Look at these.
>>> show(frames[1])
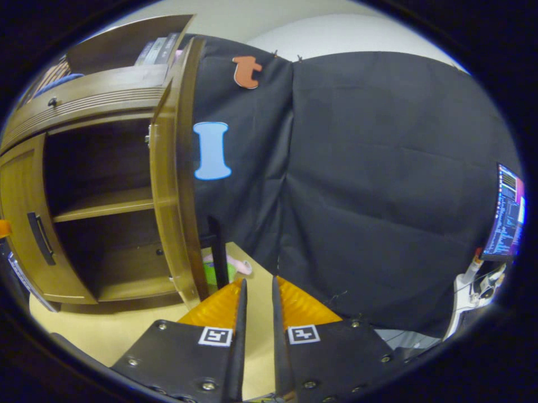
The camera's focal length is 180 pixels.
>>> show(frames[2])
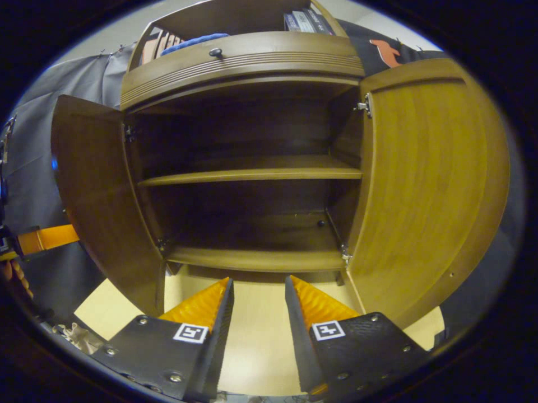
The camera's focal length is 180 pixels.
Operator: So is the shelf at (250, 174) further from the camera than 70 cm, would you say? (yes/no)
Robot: No
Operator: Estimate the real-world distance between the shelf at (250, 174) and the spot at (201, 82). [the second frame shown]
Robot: 23.6 cm
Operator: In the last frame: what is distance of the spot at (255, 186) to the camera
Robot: 68.4 cm
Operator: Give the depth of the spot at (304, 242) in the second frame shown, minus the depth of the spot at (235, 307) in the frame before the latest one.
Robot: 43.4 cm
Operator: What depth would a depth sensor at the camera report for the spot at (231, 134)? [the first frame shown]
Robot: 76.9 cm
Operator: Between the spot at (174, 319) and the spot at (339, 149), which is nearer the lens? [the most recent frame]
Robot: The spot at (174, 319)
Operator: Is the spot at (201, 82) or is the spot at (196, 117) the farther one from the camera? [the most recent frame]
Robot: The spot at (196, 117)
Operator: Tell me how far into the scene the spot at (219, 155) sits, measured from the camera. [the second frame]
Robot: 62.7 cm
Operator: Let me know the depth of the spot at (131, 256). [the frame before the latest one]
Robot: 46.7 cm
